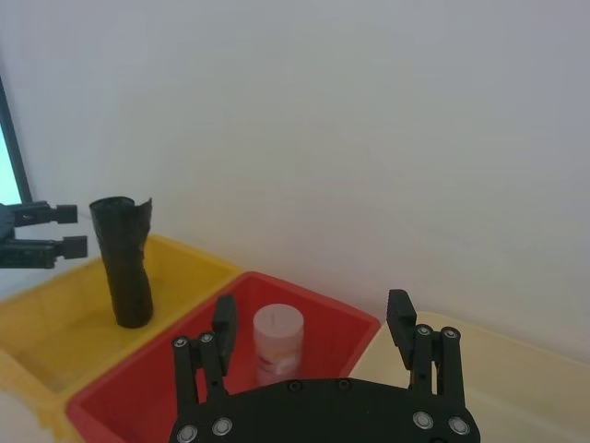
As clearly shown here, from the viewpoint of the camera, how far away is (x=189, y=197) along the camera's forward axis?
55.4 cm

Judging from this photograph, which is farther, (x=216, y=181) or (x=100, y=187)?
(x=100, y=187)

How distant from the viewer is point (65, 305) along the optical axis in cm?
45.3

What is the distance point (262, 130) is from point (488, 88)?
0.836ft

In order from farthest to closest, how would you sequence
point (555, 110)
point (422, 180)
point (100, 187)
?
point (100, 187)
point (422, 180)
point (555, 110)

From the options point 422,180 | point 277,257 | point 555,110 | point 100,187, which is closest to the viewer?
point 555,110

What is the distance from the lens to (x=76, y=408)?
0.910ft

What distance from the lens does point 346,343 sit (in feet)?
1.35

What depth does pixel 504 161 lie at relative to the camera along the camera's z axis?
0.32 metres

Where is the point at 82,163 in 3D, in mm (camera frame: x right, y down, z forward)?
(-389, -105, 652)

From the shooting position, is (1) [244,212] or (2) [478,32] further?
(1) [244,212]

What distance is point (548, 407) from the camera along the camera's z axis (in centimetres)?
34.0

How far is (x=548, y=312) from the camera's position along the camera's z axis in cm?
34.4

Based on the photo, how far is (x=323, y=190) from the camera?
44.3 centimetres

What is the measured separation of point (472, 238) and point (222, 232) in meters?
0.34

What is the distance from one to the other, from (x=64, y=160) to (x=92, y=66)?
223mm

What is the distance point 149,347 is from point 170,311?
0.15m

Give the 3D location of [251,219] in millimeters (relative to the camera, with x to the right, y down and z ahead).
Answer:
(-64, -3, 514)

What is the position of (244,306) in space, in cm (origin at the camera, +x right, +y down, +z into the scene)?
(-6.6, 10.8, 45.8)

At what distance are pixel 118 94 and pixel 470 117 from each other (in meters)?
0.49

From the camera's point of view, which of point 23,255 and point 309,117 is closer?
point 23,255

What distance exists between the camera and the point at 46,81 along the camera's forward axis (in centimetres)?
61.8

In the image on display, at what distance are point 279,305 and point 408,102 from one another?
0.24 metres
